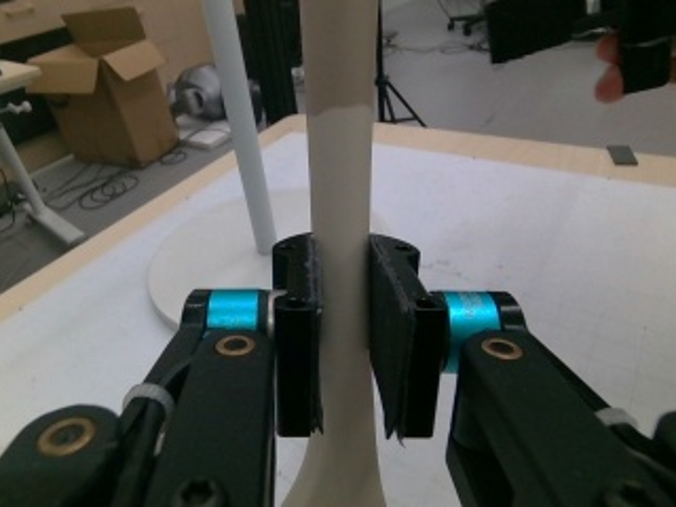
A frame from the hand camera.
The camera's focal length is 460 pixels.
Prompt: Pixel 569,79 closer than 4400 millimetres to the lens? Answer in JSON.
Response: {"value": true}

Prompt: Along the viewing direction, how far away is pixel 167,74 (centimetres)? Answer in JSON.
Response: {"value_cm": 275.5}

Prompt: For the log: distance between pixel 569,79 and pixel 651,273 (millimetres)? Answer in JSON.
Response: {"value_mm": 2667}

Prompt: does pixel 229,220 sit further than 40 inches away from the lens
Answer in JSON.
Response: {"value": false}

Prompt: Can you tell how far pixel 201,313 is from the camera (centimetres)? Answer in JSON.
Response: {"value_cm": 8.2}

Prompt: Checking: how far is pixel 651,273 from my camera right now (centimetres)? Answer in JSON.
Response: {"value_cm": 35.0}

